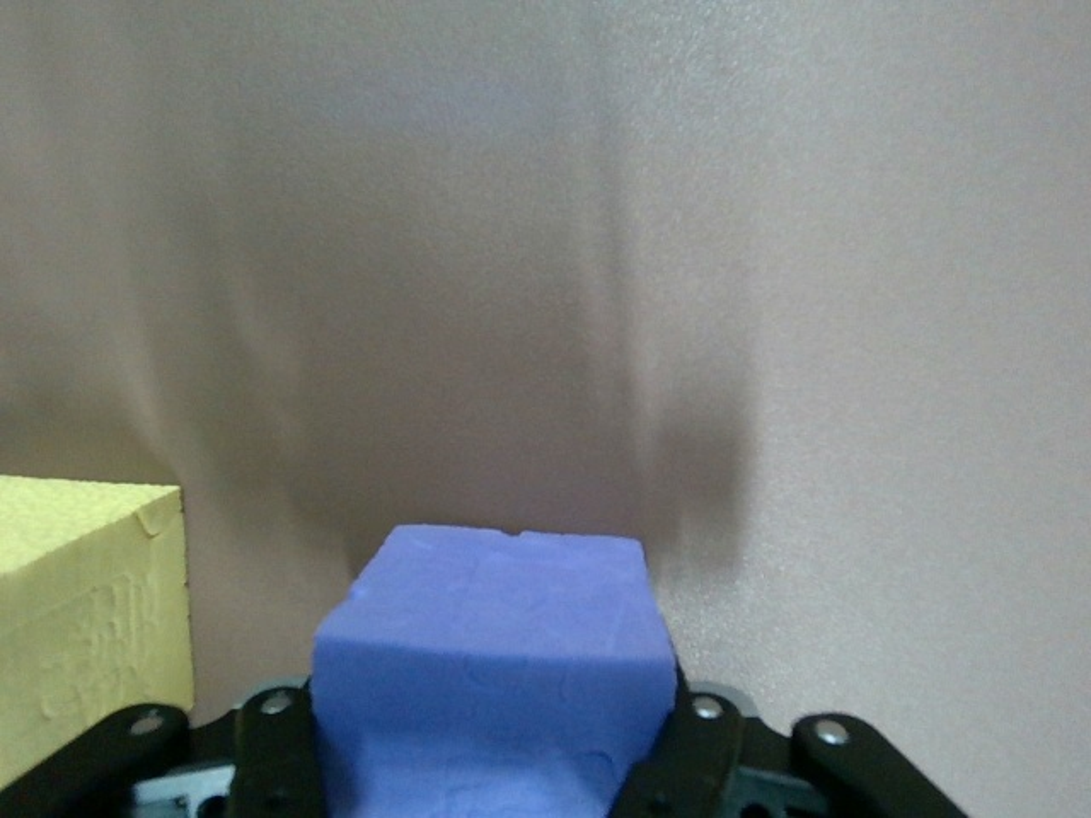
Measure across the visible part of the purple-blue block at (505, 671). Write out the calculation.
True size ~ 5.9 cm
Edge pixels: (314, 671), (674, 671)
Size in the image = 674 - 314 = 360 px
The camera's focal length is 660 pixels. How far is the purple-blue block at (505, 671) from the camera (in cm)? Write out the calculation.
Depth = focal length * true size / size in the image = 660 * 5.9 / 360 = 10.8 cm
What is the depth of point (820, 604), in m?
0.160
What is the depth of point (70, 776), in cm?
9.2
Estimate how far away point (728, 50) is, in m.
0.140
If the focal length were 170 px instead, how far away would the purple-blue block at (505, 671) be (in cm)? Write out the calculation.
Depth = focal length * true size / size in the image = 170 * 5.9 / 360 = 2.8 cm
